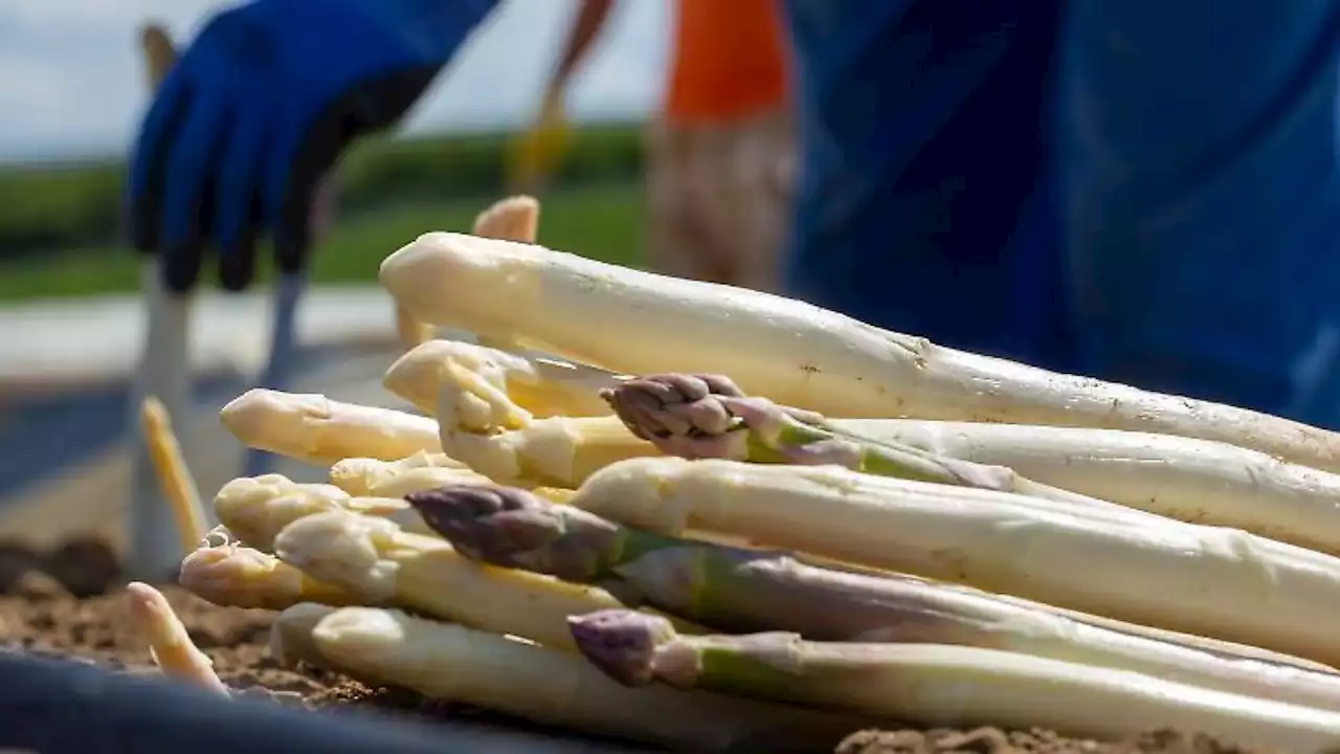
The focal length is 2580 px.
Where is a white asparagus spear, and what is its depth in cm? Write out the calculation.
Pixel: (433, 578)
Endpoints: (281, 535), (618, 605)
Size in the image = √((618 - 281)² + (605 - 535)²) = 344 px
Real size ≈ 9.0 cm
Depth = focal length × real size / size in the image = 2580 × 9.0 / 344 = 67.5 cm
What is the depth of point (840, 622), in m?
0.64
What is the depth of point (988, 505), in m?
0.66
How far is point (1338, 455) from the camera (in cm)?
73.8
